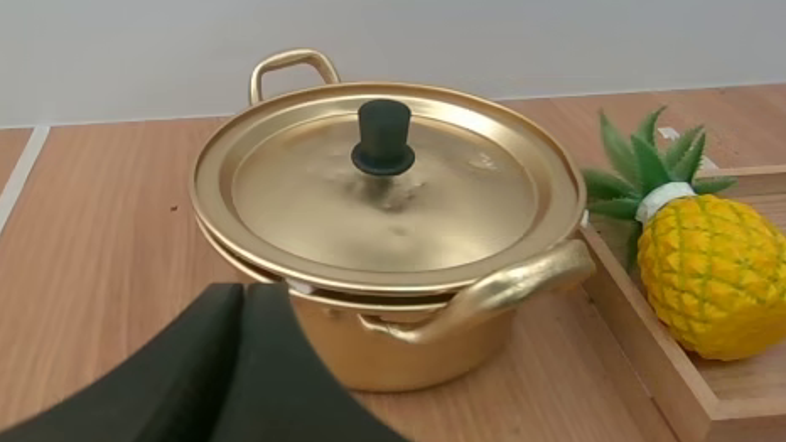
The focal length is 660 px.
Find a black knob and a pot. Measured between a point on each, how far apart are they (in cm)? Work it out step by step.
Black knob: at (385, 139), depth: about 27.3 cm
Pot: at (410, 344), depth: about 22.7 cm
Offset across the image: about 7.2 cm
Depth offset = 27.3 - 22.7 = 4.6 cm
Straight-line distance = sqrt(offset across the image^2 + depth offset^2) = sqrt(7.2^2 + 4.6^2) = 8.5 cm
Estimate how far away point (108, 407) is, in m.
0.075
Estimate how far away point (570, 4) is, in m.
0.474
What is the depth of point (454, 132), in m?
0.324
